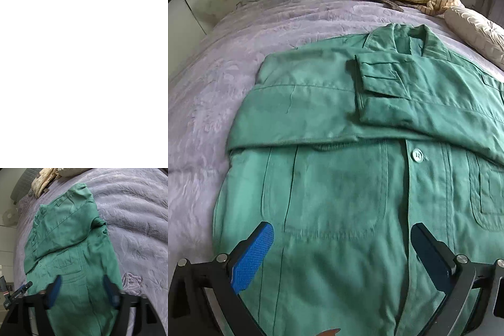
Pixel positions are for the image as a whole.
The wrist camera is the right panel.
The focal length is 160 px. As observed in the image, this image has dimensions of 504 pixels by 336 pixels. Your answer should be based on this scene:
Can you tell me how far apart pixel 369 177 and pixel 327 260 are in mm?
98

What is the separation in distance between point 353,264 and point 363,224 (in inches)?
1.72

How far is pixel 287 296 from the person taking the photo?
134 millimetres

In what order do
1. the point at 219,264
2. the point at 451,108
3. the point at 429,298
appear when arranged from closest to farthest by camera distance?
1. the point at 219,264
2. the point at 429,298
3. the point at 451,108

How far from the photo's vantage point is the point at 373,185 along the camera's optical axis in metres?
0.170

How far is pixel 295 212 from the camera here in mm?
171

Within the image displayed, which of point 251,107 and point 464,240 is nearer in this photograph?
point 464,240

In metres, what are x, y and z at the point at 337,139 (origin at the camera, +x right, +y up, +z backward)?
(0.002, 0.032, -0.185)

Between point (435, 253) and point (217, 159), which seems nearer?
point (435, 253)

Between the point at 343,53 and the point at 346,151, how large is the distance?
0.171 meters

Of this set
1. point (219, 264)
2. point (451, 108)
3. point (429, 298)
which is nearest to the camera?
point (219, 264)

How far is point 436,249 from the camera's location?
6.8 centimetres

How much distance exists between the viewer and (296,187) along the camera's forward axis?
0.181 m

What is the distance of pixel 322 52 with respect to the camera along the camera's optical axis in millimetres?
227

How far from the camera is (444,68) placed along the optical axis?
0.641 feet

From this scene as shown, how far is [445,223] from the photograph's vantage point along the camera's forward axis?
14.7 cm

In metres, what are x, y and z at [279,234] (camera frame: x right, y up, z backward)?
(-0.062, -0.072, -0.162)

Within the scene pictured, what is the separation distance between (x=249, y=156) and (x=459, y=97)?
308mm

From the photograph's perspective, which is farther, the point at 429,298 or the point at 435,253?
the point at 429,298

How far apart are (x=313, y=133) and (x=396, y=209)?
12.6 centimetres

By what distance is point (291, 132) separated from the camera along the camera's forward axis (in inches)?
7.52

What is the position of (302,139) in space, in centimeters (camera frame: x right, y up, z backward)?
(-4.0, 3.4, -18.7)

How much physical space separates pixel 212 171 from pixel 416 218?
0.292 m
